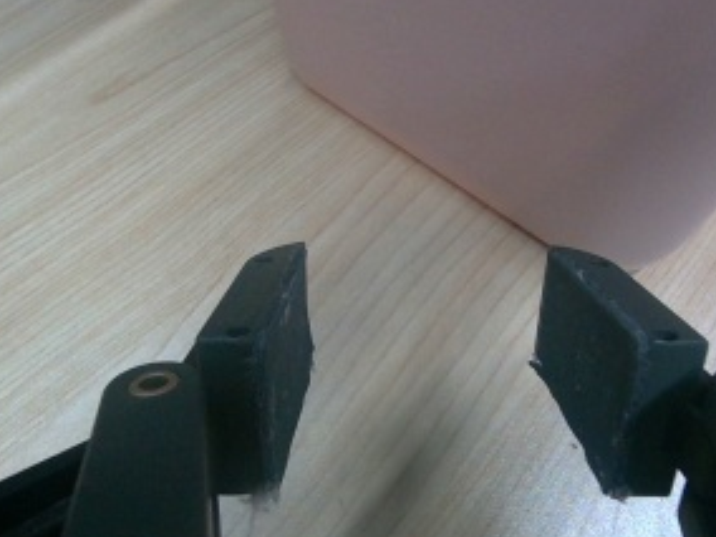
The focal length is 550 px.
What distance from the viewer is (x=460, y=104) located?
0.468 feet

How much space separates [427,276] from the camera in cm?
15.9

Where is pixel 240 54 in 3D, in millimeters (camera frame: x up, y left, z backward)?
(81, 44, -210)

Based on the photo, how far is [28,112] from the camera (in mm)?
201

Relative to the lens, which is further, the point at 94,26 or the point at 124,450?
the point at 94,26

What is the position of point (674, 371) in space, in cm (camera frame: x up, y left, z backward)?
(-1.4, -4.3, -7.3)

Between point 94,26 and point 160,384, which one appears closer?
point 160,384

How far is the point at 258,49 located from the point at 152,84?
0.136ft

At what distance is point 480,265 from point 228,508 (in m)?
0.09

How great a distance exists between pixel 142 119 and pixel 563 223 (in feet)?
0.48

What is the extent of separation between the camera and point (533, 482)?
0.13 meters

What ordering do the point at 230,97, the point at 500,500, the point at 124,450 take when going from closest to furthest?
the point at 124,450 → the point at 500,500 → the point at 230,97

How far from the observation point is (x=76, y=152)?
0.19 meters

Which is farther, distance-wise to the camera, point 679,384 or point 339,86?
point 339,86

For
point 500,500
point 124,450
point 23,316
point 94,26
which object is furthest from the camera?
point 94,26

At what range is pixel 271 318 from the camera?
8.2 centimetres

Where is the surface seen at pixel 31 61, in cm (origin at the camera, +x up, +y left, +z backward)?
(8.0, 12.6, -21.5)

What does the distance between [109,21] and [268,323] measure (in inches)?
7.86

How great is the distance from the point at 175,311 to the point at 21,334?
4.4 centimetres

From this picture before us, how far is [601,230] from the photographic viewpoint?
0.464 ft

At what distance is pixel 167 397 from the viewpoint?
0.231 feet

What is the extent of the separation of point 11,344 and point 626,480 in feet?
0.52

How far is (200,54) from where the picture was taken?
21.1 centimetres
